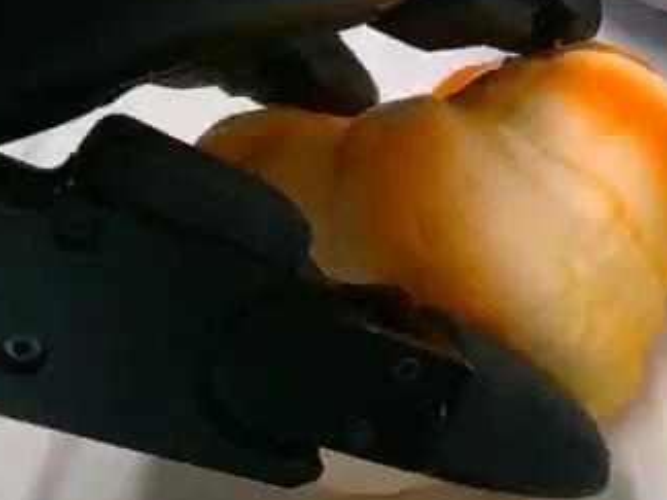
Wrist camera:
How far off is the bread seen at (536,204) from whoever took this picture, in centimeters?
Around 11.7 cm.
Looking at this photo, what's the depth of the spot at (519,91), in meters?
Its depth is about 0.126 m.
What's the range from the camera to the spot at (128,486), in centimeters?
I'd say 15.5 cm.
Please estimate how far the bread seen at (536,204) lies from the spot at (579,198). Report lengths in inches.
~0.3 in
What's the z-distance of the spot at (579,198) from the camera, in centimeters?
Around 11.9 cm.
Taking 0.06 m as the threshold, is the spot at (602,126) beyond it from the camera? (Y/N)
Y.
